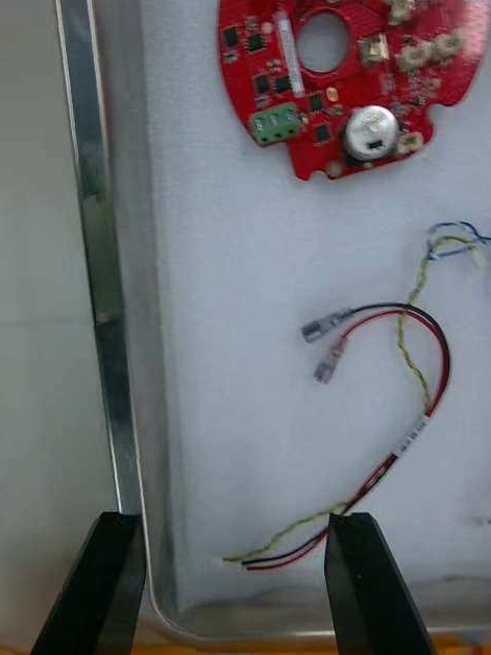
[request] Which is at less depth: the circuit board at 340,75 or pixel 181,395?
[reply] the circuit board at 340,75
